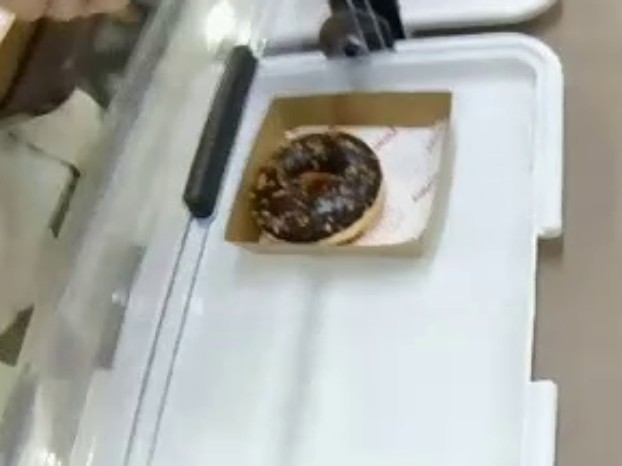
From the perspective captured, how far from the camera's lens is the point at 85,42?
0.393 metres

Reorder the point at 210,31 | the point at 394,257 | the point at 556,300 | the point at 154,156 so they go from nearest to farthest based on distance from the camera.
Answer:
the point at 154,156 < the point at 210,31 < the point at 556,300 < the point at 394,257

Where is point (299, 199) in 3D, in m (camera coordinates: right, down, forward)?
(-0.008, -0.022, 0.522)

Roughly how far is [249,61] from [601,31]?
1.114ft

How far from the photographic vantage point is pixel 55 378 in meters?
0.331

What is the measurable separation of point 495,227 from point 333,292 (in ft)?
0.375

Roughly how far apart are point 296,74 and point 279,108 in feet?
0.153

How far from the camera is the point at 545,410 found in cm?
40.3

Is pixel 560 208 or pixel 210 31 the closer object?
pixel 210 31

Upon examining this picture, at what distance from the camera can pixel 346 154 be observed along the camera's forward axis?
538mm

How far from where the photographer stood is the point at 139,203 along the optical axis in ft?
1.173

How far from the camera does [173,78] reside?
40.6cm

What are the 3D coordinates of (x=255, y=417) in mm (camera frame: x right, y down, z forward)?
(-36, 115, 482)

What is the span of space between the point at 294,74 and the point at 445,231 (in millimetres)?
197

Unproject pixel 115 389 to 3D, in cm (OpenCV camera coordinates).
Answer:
(-8.1, 6.2, 30.9)

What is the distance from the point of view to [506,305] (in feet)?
1.531

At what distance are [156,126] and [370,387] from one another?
0.202m

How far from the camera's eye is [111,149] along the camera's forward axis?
41.3cm

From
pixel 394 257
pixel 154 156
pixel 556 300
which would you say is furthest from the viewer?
pixel 394 257

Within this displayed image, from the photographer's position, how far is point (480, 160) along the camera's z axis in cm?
53.3

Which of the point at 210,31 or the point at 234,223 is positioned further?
the point at 234,223

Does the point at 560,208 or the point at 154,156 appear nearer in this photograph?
the point at 154,156

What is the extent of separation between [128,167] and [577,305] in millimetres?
276
